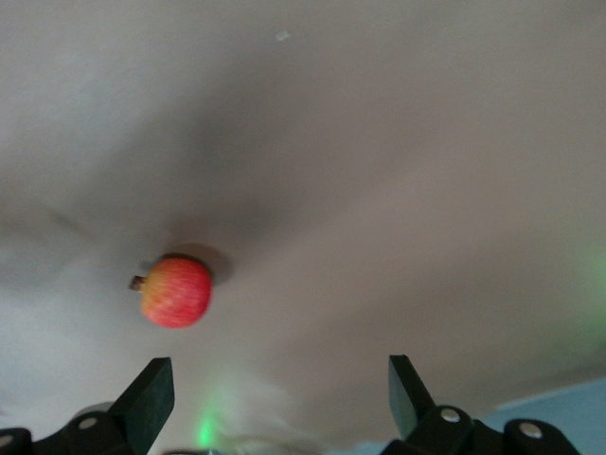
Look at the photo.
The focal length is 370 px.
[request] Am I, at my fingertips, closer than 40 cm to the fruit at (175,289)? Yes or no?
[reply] yes
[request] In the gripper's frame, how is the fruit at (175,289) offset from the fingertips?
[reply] 12.3 cm to the left, then 2.9 cm down, then 22.0 cm forward
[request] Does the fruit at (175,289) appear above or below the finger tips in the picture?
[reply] above
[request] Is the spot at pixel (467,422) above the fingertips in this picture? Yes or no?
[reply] no
